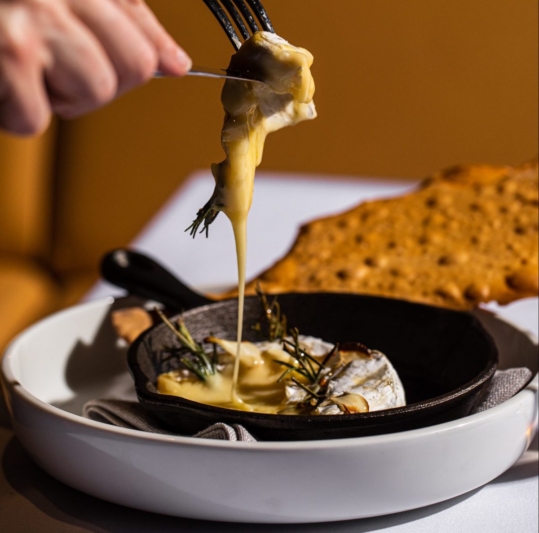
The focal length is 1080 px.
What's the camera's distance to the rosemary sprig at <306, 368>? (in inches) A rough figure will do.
Close to 18 inches.
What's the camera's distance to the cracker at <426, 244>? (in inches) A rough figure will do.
Close to 23 inches.
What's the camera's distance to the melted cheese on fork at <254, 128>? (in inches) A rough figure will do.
Close to 17 inches.
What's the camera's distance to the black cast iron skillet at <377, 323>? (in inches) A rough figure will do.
Close to 21 inches.
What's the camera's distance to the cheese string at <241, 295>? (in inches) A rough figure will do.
Close to 18 inches.
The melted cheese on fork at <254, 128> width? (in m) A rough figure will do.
It's about 0.04 metres across.
